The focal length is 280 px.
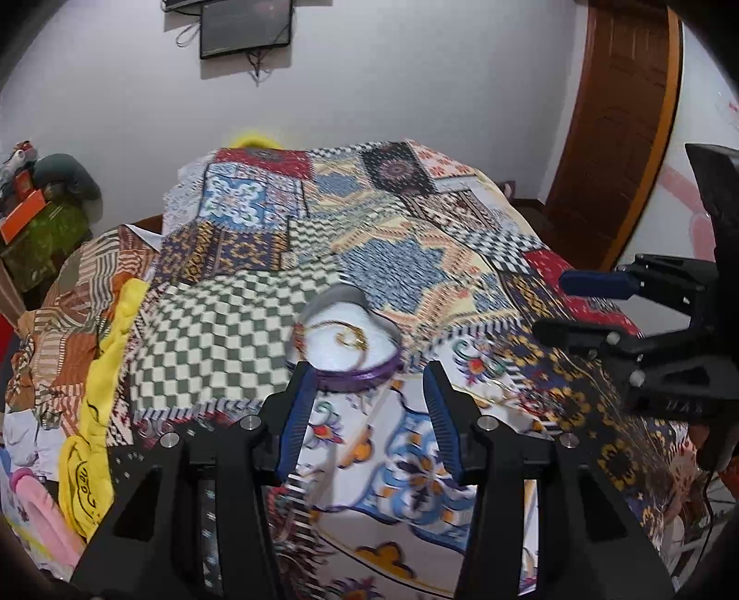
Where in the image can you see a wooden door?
[614, 129]

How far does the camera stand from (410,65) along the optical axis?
104.7 cm

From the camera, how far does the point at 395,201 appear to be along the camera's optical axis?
483 millimetres

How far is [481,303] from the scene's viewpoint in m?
0.27

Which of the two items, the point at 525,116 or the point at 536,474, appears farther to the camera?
the point at 525,116

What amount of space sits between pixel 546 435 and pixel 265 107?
1434mm

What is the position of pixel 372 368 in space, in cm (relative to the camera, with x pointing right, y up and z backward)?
(0.2, -5.5, -21.7)

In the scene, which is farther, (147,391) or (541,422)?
(147,391)

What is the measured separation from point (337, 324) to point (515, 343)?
0.17 metres

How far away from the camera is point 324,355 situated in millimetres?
238

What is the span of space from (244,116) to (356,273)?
119.8 cm

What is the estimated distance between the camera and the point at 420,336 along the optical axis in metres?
0.27

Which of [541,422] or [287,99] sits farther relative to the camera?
[287,99]

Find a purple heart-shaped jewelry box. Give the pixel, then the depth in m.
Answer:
[350,342], 0.246 m

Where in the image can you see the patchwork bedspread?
(369, 240)

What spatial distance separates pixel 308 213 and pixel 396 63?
1.13 meters

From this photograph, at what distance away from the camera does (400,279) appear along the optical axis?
321 millimetres

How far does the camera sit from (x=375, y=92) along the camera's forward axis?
1122 millimetres

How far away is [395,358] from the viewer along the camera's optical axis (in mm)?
225

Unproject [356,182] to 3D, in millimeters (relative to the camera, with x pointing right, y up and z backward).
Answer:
(-33, 284, -660)
